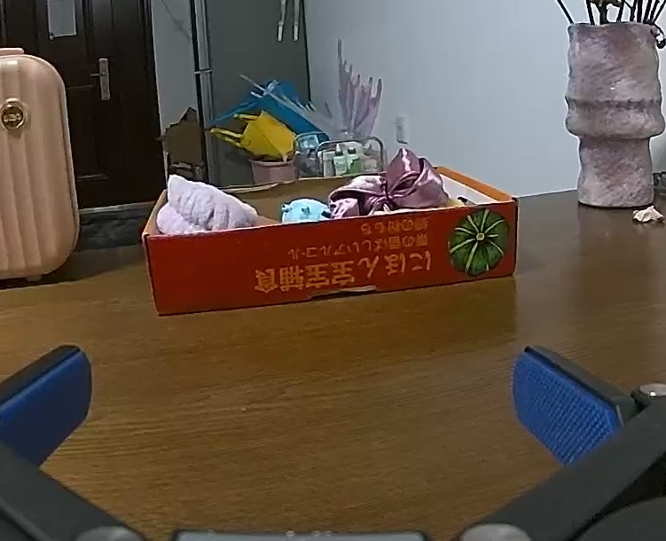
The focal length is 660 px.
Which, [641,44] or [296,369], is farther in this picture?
[641,44]

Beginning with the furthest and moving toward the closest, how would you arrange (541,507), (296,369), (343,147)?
(343,147) → (296,369) → (541,507)

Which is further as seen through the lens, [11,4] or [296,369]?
[11,4]

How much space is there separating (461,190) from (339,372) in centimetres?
34.3

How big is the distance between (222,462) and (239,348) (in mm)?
153

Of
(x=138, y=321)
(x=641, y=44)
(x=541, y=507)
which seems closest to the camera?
(x=541, y=507)

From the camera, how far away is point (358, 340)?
19.30 inches

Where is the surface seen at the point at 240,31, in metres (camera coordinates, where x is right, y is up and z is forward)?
(-0.452, 1.170, 3.099)

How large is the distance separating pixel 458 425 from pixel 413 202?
0.307 meters

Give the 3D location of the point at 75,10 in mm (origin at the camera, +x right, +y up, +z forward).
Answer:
(-1907, 1892, 4380)

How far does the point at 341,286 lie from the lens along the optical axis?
575 millimetres

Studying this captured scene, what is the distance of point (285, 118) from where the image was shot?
282.0cm

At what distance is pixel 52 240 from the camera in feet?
2.106

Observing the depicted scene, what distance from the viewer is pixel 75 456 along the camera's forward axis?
0.346 meters

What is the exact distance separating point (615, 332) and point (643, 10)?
1.679 ft

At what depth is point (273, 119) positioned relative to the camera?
2.874 m

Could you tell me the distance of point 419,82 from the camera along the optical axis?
1.972 metres

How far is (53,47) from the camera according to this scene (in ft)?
14.459

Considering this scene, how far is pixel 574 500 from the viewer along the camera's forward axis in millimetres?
71

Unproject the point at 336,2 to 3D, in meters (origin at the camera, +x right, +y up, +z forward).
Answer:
(0.021, 1.132, 2.658)

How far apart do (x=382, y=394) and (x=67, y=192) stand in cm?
41.7

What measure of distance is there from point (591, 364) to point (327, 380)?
17.5 centimetres
